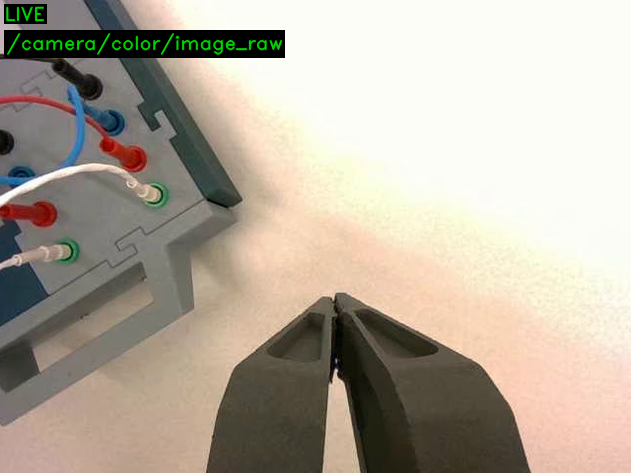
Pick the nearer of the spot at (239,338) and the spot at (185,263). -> spot at (185,263)
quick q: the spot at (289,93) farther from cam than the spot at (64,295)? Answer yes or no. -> yes
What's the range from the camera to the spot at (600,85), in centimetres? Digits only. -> 31.5
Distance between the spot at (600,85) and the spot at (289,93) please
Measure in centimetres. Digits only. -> 23.2
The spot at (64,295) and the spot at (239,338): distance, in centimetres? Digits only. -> 12.4
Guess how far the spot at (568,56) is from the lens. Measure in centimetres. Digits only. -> 31.5
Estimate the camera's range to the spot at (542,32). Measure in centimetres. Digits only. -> 31.4
